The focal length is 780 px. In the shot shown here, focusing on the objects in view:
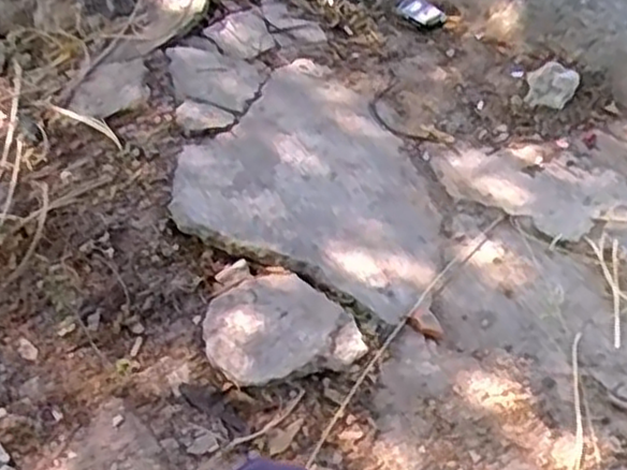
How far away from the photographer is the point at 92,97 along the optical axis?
64.00 inches

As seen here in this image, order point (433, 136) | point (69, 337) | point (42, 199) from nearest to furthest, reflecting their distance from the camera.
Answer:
1. point (69, 337)
2. point (42, 199)
3. point (433, 136)

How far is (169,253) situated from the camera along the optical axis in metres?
1.26

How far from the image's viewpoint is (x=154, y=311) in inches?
47.48

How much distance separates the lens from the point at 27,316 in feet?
4.13

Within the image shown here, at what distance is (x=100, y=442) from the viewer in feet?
3.55

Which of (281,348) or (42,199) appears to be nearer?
(281,348)

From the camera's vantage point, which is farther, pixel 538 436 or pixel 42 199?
pixel 42 199

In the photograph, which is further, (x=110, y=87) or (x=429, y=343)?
(x=110, y=87)

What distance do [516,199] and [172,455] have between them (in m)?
0.75

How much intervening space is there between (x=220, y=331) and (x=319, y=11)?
3.092 feet

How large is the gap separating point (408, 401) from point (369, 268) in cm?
24.4

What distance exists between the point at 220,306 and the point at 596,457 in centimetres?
57.3

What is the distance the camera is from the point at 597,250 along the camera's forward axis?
1.31 meters

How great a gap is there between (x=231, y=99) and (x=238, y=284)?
44.8cm

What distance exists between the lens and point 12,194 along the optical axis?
1.46 m

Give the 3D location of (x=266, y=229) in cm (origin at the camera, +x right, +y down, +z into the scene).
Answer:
(-7.7, -1.0, 128.9)

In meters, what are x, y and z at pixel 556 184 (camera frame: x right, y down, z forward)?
(0.443, -0.093, 1.443)

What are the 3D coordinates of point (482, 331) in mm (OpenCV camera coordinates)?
(256, 146, 1195)

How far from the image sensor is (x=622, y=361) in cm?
117.2

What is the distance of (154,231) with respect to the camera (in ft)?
4.19

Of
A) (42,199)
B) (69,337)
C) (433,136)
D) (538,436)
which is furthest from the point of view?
(433,136)

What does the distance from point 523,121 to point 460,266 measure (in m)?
0.42
